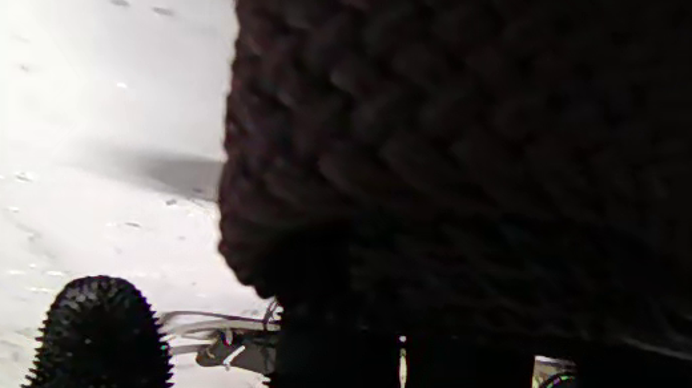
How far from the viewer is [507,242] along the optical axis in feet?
0.211

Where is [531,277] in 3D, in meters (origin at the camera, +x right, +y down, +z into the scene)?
(0.018, 0.008, 0.066)

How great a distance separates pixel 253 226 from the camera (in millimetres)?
72

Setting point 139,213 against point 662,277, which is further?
point 139,213

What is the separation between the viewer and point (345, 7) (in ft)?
0.211

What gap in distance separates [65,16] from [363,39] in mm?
48

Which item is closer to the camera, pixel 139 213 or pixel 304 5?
pixel 304 5

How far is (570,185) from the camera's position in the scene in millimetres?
59

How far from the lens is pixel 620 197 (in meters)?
0.058

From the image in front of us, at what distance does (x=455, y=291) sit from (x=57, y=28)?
0.200 feet

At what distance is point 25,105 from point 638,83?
92 millimetres

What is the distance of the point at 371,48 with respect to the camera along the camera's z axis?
0.206 feet

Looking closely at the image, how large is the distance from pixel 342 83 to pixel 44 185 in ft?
0.322

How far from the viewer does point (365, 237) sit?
6.8cm

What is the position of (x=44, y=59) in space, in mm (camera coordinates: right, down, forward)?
(-39, -17, 105)

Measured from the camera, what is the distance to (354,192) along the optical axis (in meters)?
0.064

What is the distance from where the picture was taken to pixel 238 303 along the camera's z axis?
8.73 inches

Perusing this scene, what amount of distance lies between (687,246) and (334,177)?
3.1 centimetres

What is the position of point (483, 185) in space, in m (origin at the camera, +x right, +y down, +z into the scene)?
(0.012, -0.001, 0.060)
